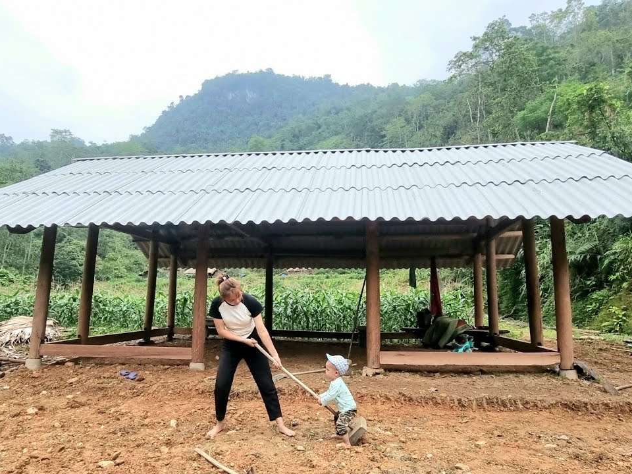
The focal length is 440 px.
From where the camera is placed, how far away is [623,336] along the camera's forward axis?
29.3 feet

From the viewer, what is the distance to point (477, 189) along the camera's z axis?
5.67m

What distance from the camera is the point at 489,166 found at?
6653 millimetres

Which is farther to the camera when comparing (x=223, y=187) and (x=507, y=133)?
(x=507, y=133)

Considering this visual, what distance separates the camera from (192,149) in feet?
203

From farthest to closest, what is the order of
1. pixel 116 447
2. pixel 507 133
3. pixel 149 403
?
1. pixel 507 133
2. pixel 149 403
3. pixel 116 447

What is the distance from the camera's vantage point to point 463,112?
32.5 m

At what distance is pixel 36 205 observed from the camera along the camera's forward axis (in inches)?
239

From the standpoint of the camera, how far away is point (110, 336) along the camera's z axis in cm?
756

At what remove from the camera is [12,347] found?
8.39 meters

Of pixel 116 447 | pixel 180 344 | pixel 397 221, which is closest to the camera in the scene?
pixel 116 447

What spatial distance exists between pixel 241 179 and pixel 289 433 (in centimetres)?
426

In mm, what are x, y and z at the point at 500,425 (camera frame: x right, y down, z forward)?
(1613, 1648, 3832)

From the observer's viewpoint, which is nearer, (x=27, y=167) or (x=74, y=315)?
(x=74, y=315)

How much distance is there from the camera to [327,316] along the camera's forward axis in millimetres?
11877

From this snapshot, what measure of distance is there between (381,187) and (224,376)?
3.49 m

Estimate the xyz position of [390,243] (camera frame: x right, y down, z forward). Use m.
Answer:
(1.45, 0.13, 8.53)

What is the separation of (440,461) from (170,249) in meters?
7.37

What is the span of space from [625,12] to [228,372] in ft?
179

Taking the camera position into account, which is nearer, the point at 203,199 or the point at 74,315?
the point at 203,199

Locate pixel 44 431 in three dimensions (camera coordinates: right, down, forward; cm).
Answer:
(-235, 168, 377)

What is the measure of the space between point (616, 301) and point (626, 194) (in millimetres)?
6801

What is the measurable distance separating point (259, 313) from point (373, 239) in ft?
7.97
